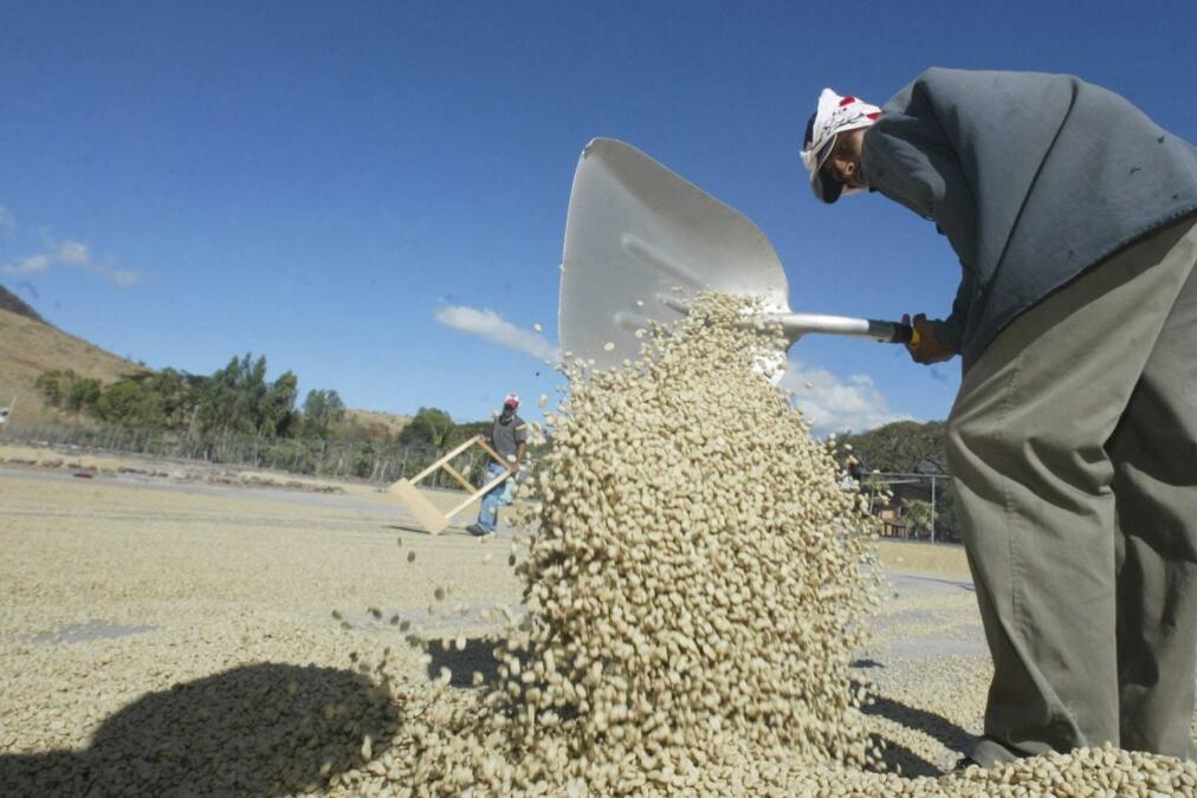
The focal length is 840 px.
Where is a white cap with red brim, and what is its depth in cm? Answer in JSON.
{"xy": [826, 138], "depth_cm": 169.6}
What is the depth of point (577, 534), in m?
1.359
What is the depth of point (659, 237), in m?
2.204
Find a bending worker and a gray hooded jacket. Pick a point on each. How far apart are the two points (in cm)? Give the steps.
Bending worker: at (1069, 381), depth ≈ 127.2 cm
Gray hooded jacket: at (1036, 185), depth ≈ 133.5 cm
Gap in the image plane ≈ 31.3 cm
Depth gap = 133.5 - 127.2 = 6.3 cm
Distance = √(gap in the image plane² + depth gap²) = √(31.3² + 6.3²) = 31.9 cm
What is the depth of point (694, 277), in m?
2.213
